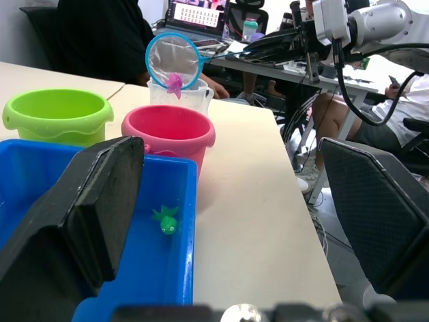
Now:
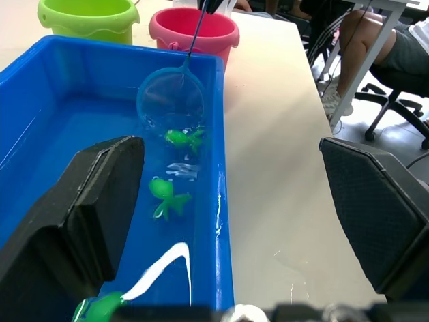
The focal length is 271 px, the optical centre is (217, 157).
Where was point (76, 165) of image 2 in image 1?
on the gripper
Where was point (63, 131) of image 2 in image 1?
hidden
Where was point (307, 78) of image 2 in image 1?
[285, 167]
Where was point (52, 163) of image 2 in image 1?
out of view
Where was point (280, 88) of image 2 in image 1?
[259, 180]
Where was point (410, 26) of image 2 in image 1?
[373, 107]
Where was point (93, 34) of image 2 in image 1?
[60, 136]
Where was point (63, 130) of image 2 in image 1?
hidden
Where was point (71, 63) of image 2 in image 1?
[29, 168]
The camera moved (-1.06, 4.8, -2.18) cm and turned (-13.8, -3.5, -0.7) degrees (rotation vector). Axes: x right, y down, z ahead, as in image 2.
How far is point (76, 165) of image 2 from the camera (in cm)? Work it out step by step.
Same point in image 1: it moves with the camera, so can't triangulate
Depth ≈ 6.6 cm
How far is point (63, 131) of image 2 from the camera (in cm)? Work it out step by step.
Same point in image 1: hidden, so can't triangulate
Depth ≈ 27.9 cm
